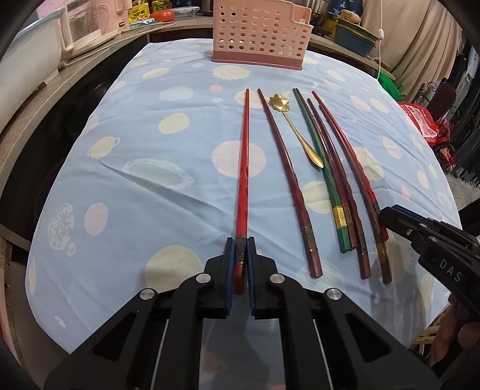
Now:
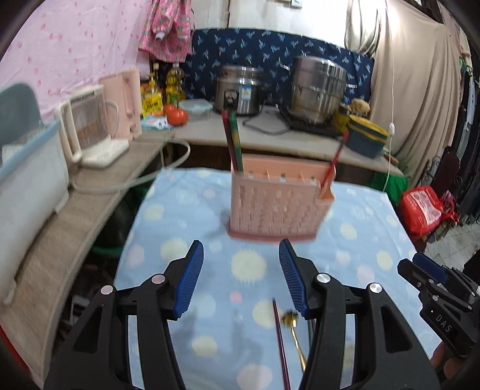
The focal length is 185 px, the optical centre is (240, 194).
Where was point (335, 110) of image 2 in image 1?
[323, 12]
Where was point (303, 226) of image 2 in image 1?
[284, 47]
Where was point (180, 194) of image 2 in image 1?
[166, 50]
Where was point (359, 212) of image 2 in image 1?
[347, 72]
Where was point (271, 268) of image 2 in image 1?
[254, 74]
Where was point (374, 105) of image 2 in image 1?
[365, 20]
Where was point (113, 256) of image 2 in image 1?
hidden
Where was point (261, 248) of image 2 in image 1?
[244, 65]
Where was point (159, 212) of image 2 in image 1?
[145, 60]
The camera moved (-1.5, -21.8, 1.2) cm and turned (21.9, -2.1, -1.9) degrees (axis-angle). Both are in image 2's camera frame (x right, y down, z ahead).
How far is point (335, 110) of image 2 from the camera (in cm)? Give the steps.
Same point in image 1: (323, 12)
Lens distortion: too large to triangulate
Depth by eye ≈ 74.0 cm
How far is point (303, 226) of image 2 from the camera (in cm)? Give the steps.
Same point in image 1: (284, 47)
Lens distortion: too large to triangulate
Depth by eye ≈ 32.8 cm
